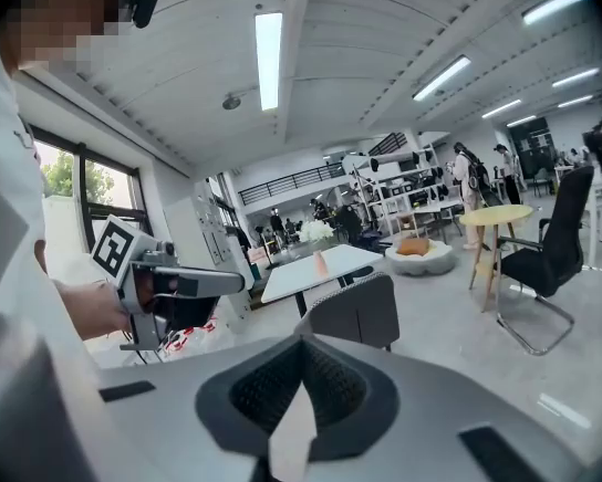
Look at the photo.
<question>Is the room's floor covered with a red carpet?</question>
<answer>No, it is a pale, smooth floor.</answer>
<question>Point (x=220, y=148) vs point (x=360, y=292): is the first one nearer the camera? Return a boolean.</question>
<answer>false</answer>
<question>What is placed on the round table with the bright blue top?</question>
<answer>The round table has a yellow top rather than a blue one, and nothing is clearly visible on it.</answer>
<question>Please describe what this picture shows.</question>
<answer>The picture shows a bright, spacious indoor room with tables, chairs, shelving and several people in the background, while a person at the left holds a device bearing a black-and-white square marker and a gripper appears in the foreground.</answer>
